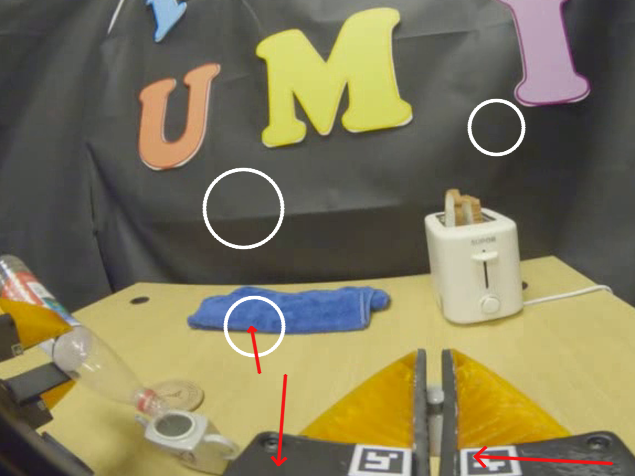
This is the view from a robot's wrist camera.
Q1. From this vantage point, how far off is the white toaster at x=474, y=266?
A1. 46.8cm.

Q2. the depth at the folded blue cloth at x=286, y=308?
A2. 68.3cm.

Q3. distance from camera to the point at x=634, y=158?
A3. 47.9cm.

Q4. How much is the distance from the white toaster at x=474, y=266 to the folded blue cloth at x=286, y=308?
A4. 36.6cm.

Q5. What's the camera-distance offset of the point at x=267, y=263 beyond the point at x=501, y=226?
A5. 47.4cm.

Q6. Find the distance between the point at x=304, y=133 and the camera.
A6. 80.0cm.

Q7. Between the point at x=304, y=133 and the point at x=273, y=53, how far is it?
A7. 25.2cm.

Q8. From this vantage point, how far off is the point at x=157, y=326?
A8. 71.4cm.

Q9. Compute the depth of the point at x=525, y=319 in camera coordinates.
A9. 46.7cm.

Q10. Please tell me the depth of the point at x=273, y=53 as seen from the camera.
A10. 78.8cm.

